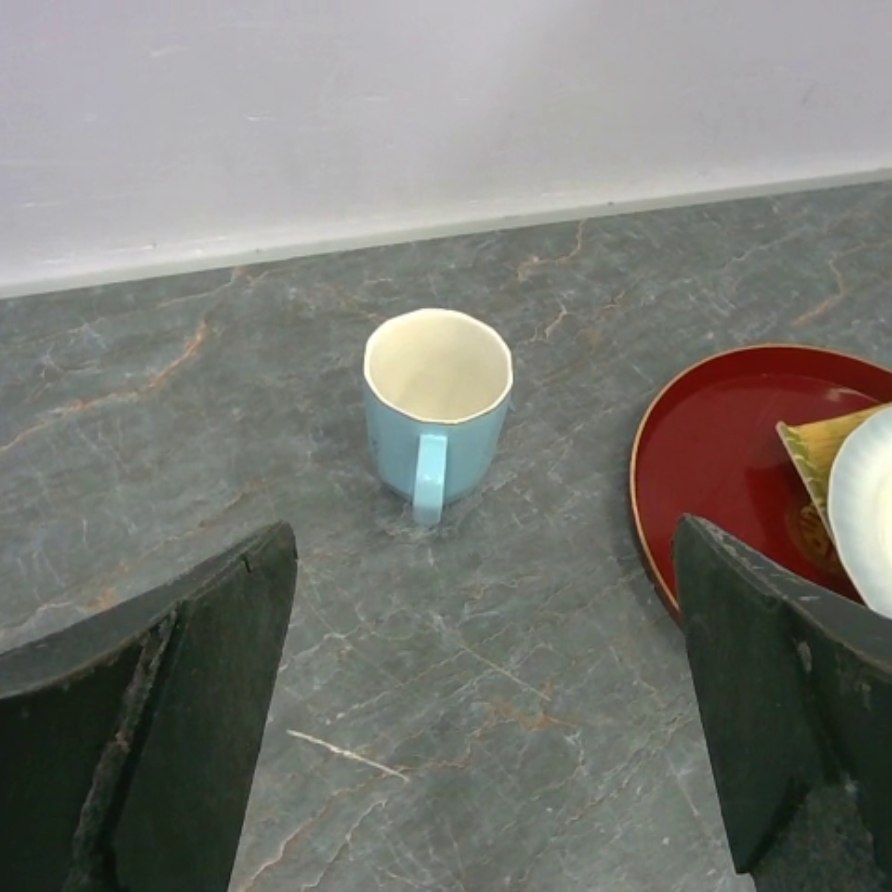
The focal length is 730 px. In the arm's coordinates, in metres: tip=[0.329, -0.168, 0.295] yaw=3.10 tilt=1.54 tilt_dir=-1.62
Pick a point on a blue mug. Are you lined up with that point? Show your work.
Blue mug: at (435, 363)
Spot straight below the gripper: (432, 820)
Gap right in the image ≈ -0.013 m
Gap up in the image ≈ 0.230 m
Image right, in the arm's axes = (cos(yaw), sin(yaw)) = (cos(3.10), sin(3.10)) = (-0.999, 0.042)
Image up, in the arm's axes = (-sin(yaw), cos(yaw)) = (-0.042, -0.999)
Move = gap right × image right + gap up × image up = -0.013 × (-0.999, 0.042) + 0.230 × (-0.042, -0.999) = (0.003, -0.230) m
Target = tip + move = (0.329, -0.168) + (0.003, -0.230) = (0.332, -0.398) m
Length of the move = √(0.003² + (-0.230)²) = 0.230 m
Lined up (within 0.02 m)? 0.230 ≥ 0.02, so no
